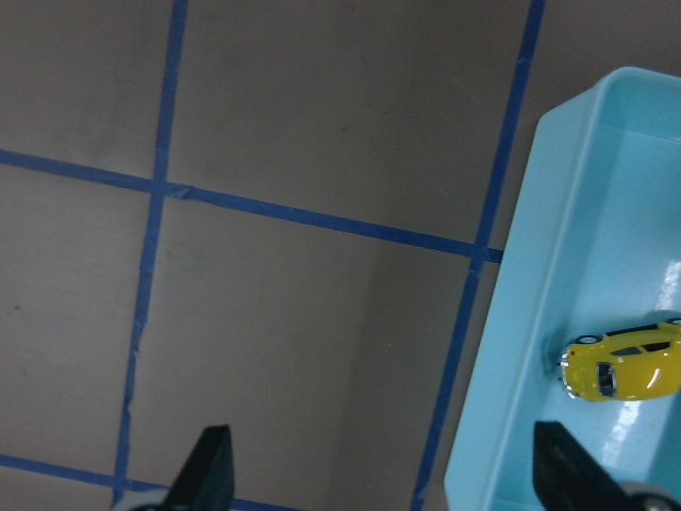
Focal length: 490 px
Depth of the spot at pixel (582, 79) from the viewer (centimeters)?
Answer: Depth: 34.0cm.
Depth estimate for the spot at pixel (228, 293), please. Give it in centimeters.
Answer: 36.8cm or so.
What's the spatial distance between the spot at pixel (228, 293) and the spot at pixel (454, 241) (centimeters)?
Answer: It's about 17.3cm.
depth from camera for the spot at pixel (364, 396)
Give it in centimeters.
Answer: I'd say 38.2cm.
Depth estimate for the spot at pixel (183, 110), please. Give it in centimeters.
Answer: Depth: 34.5cm.
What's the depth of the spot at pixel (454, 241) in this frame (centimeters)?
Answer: Its depth is about 36.0cm.
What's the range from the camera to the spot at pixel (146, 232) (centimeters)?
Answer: The camera is 36.0cm from the spot at pixel (146, 232).
